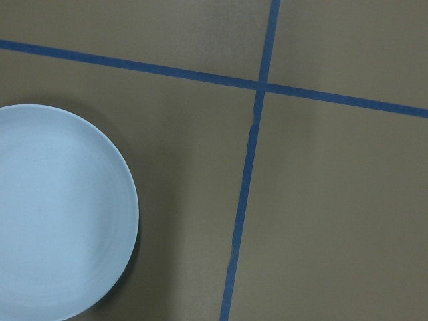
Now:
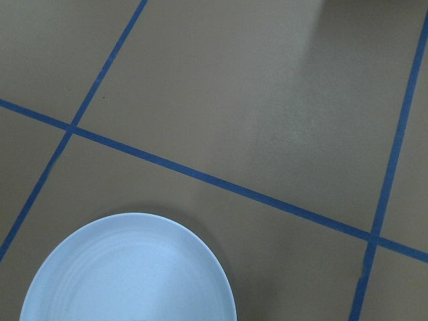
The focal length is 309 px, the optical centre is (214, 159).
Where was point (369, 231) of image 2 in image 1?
[257, 79]
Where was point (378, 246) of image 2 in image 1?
[266, 92]
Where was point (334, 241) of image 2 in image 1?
[225, 97]
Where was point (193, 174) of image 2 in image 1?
[69, 56]
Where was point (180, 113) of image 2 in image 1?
out of view
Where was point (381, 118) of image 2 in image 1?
out of view
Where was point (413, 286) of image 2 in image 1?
[300, 123]
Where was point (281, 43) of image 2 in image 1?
out of view
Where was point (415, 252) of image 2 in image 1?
[300, 91]
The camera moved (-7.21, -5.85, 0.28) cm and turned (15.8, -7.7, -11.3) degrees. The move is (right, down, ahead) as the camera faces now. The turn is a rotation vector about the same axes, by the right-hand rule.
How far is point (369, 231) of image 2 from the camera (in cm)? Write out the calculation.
Same point in image 1: (257, 79)
Lens distortion: small
Without the rotation = (257, 79) rotated by (-15.8, 7.7, 11.3) degrees = (305, 178)
Disparity in x = 305 - 369 = -64 px
Pixels from centre = 305 - 214 = 91 px
Depth = (focal length × move right - pixels from centre × move ahead) / disparity = (309 × (-7.21) - 91 × 0.28) / (-64) = (-2227.89 - 25.48) / (-64) = -2253.37 / (-64) = 35.2 cm
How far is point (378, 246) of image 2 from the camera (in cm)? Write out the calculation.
Same point in image 1: (266, 92)
Lens distortion: small
Without the rotation = (266, 92) rotated by (-15.8, 7.7, 11.3) degrees = (313, 193)
Disparity in x = 313 - 378 = -65 px
Pixels from centre = 313 - 214 = 99 px
Depth = (focal length × move right - pixels from centre × move ahead) / disparity = (309 × (-7.21) - 99 × 0.28) / (-65) = (-2227.89 - 27.72) / (-65) = -2255.61 / (-65) = 34.7 cm
